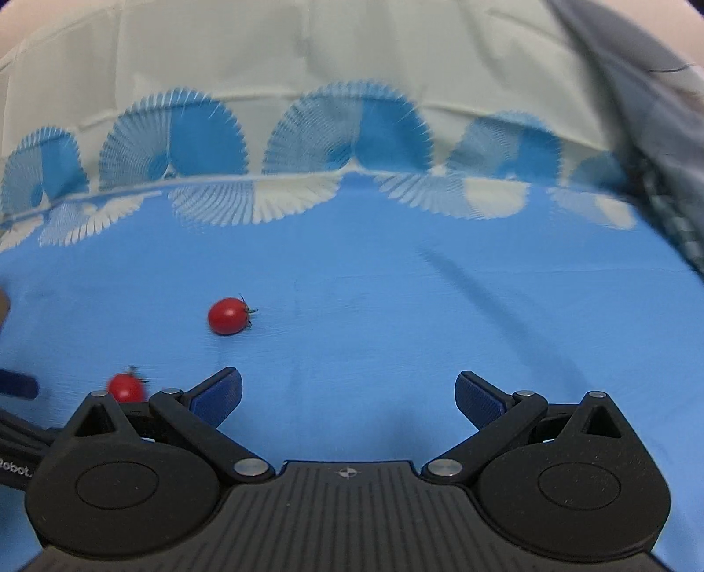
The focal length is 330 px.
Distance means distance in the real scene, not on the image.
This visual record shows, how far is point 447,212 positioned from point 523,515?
1.357 feet

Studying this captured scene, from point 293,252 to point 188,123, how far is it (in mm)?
305

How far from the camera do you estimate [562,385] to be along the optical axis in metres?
0.209

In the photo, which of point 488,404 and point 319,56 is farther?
point 319,56

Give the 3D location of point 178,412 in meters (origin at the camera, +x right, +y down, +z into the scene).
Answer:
(-0.046, 0.031, 0.076)

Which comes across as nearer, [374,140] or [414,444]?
[414,444]

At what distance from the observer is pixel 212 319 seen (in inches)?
9.82

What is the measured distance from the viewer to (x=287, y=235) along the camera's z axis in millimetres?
363

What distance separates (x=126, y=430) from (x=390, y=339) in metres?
0.210

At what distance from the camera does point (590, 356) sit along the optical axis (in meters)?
0.228

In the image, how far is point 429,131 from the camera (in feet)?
1.558

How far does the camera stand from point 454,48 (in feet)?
1.344

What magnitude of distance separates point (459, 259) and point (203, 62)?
470 mm

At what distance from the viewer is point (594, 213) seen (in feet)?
1.492

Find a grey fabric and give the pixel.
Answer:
(651,110)

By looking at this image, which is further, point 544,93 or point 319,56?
point 544,93

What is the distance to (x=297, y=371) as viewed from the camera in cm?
22.9

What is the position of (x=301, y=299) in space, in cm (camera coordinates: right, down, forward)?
(-4.2, 0.4, 28.6)
